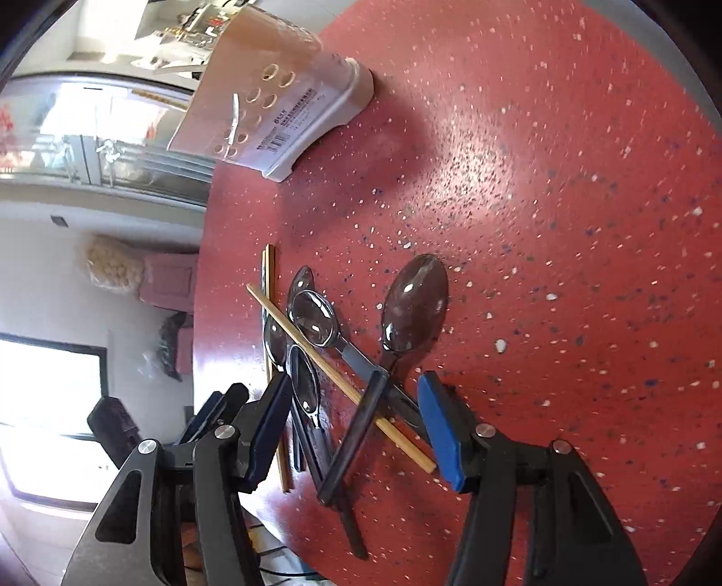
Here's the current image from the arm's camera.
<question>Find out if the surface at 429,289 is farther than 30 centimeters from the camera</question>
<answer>No.</answer>
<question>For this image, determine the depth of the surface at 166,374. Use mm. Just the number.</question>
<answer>1431</answer>
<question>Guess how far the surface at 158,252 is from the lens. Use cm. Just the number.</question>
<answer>130.7</answer>
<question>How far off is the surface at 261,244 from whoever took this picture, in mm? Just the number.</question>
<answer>290</answer>
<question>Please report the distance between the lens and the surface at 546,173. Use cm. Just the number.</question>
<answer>8.9</answer>
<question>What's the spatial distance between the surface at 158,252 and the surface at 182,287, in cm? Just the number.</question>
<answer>27.6</answer>
